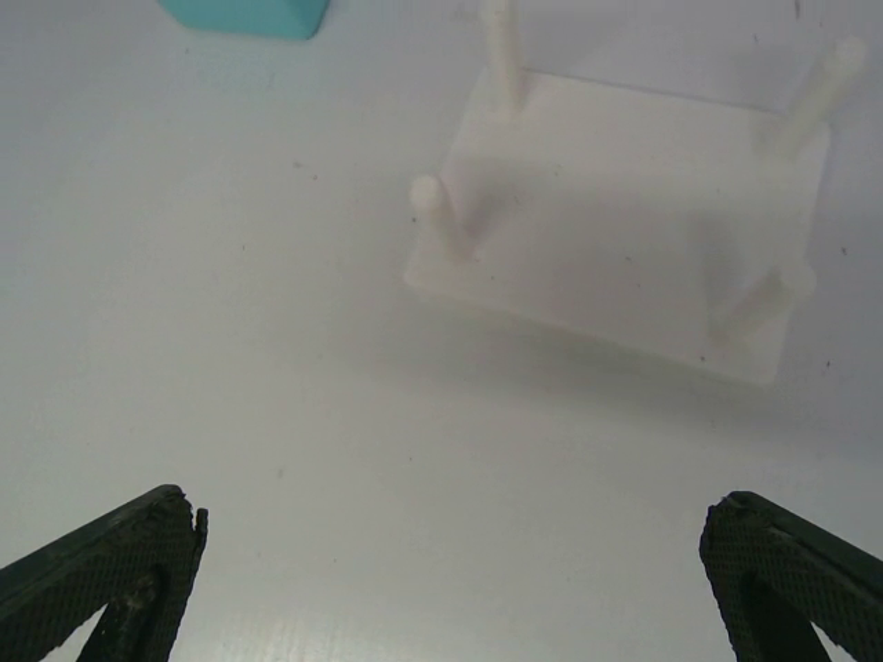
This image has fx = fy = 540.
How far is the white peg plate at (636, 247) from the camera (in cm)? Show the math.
Actual span: about 16.9 cm
Edges: (457, 133), (812, 214)
Span in the image = sqrt((812 - 457)^2 + (214 - 133)^2) = 364 px
Depth = focal length * actual span / span in the image = 540 * 16.9 / 364 = 25.1 cm
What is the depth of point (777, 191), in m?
0.238
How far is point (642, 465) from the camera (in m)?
0.227
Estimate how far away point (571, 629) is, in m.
0.216
